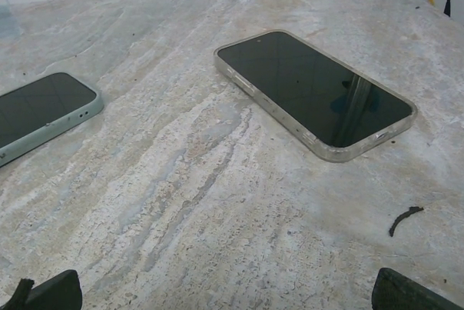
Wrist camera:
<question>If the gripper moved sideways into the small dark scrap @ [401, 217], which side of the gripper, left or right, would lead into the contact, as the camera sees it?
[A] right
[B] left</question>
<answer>[A] right</answer>
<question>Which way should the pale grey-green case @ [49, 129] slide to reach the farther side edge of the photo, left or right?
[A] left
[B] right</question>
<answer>[B] right</answer>
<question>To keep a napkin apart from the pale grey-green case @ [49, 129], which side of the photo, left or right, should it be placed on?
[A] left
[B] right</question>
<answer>[B] right</answer>
